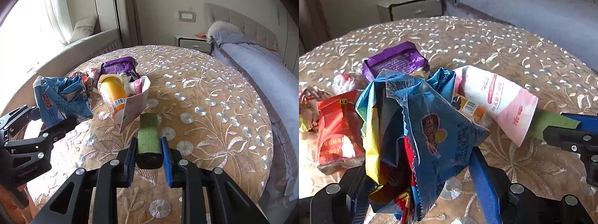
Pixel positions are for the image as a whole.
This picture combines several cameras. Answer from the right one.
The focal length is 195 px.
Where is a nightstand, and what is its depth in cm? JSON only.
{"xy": [409, 7], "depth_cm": 143.4}
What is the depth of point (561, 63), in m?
0.310
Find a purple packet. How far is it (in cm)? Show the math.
Position in the image: (391, 63)
Edge pixels: (362, 74), (419, 53)
Size in the image = sqrt((419 - 362)^2 + (74 - 53)^2) = 61 px
Real size: about 8.3 cm
Depth = focal length * real size / size in the image = 195 * 8.3 / 61 = 26.5 cm
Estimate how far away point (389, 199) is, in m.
0.088
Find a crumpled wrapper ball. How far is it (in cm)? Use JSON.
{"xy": [302, 108], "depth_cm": 20.6}
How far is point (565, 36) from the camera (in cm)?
70.9
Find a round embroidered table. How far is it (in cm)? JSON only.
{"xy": [517, 57], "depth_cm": 33.6}
